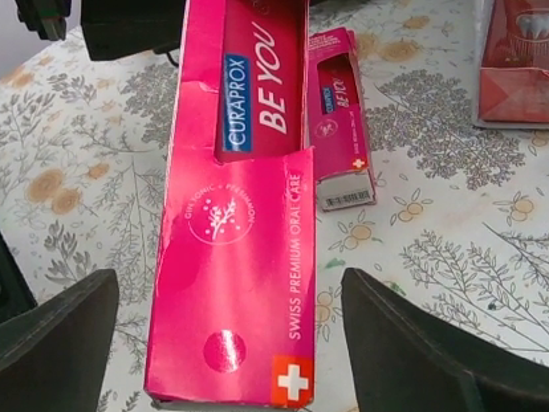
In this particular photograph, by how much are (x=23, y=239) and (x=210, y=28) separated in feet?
1.152

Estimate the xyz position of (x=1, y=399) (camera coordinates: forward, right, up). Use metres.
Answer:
(0.072, -0.040, -0.028)

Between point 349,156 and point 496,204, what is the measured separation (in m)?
0.091

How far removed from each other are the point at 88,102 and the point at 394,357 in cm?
50.1

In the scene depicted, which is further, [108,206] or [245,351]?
[108,206]

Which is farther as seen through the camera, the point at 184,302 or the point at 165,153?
the point at 165,153

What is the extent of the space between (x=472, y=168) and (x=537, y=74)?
0.066m

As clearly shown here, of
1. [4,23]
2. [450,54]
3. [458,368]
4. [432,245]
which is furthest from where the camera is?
[4,23]

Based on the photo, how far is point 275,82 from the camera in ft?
0.483

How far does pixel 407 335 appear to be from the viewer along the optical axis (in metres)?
0.097

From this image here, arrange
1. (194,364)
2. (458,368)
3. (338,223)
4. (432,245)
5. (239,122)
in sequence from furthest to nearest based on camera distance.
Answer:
(338,223) > (432,245) > (239,122) > (194,364) > (458,368)

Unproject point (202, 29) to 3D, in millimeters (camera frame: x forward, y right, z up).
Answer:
(143, -20, 49)

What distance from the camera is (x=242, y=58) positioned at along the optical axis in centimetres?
14.4

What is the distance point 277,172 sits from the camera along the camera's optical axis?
12.5 cm

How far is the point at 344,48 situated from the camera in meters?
0.403

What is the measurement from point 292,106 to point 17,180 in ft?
1.369

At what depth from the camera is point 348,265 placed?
323mm

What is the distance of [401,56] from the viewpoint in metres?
0.433

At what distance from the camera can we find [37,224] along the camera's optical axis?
0.431 metres

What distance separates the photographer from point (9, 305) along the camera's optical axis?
0.386 m

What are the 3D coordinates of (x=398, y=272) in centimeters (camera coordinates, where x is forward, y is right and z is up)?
(31.0, 7.2, -3.9)

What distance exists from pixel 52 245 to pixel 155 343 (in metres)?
0.341

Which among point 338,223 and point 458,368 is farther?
point 338,223
